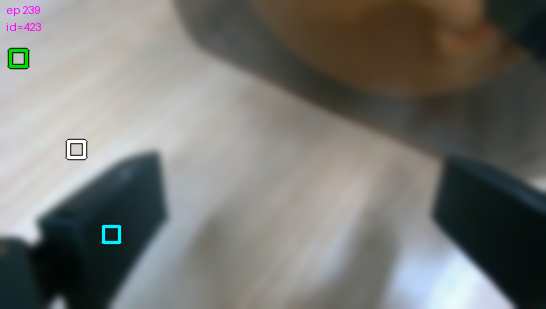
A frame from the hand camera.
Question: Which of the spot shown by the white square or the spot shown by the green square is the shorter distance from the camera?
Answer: the spot shown by the white square

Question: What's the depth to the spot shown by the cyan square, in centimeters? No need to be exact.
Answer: roughly 6 centimetres

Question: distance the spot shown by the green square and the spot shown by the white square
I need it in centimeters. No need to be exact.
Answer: roughly 7 centimetres

